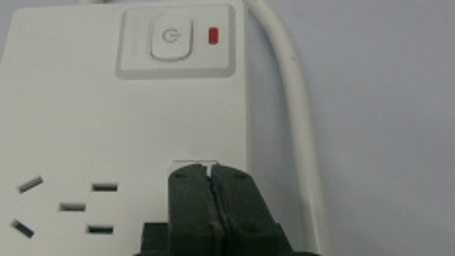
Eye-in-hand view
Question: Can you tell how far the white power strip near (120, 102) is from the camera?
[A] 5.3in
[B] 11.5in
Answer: [A]

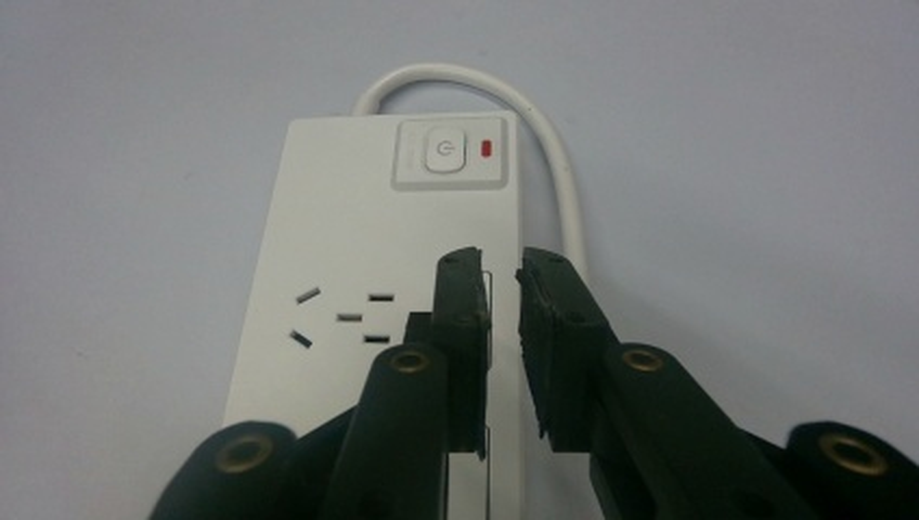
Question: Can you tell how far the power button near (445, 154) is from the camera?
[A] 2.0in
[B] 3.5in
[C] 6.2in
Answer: [C]

